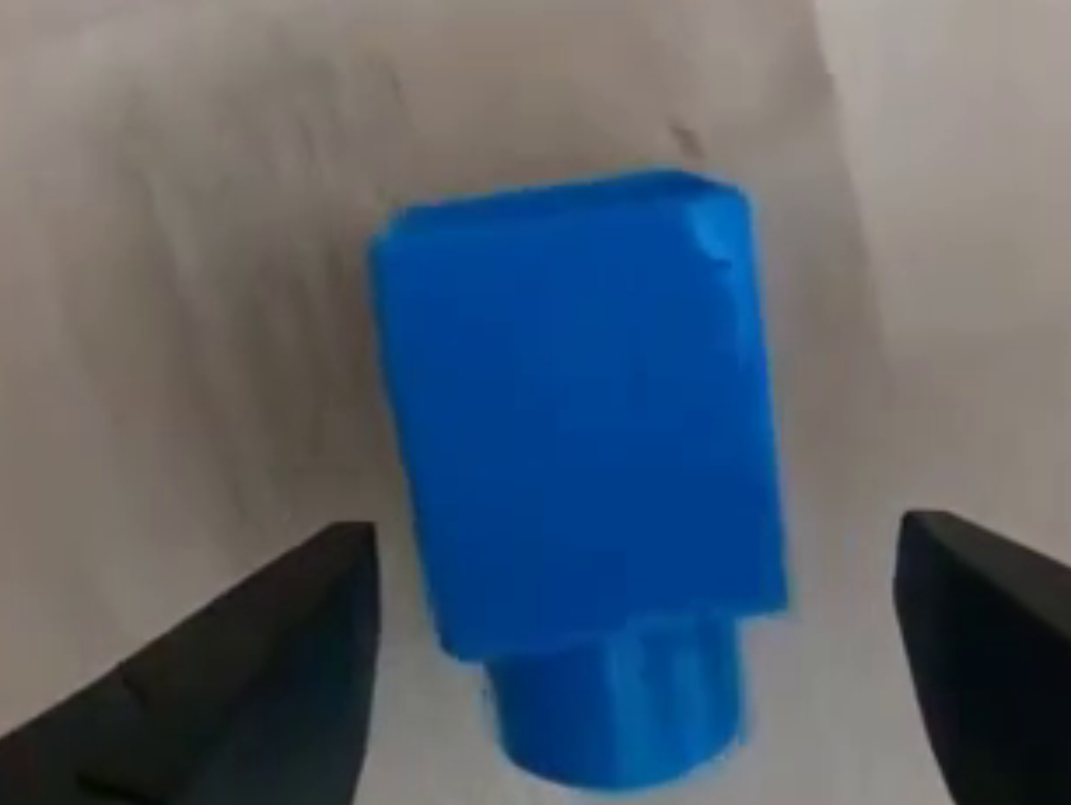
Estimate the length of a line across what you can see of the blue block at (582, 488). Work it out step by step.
Real size ≈ 3.0 cm
Edge pixels: (413, 511), (777, 462)
Size in pixels = sqrt((777 - 413)^2 + (511 - 462)^2) = 367 px
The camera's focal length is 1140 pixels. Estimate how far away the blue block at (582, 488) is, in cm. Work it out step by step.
Distance from the camera = focal length * real size / size in pixels = 1140 * 3.0 / 367 = 9.3 cm
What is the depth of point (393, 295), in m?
0.090
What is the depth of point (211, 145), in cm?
11.8
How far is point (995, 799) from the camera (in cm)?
8.6
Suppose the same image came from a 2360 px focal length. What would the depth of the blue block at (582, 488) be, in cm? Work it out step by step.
Distance from the camera = focal length * real size / size in pixels = 2360 * 3.0 / 367 = 19.3 cm
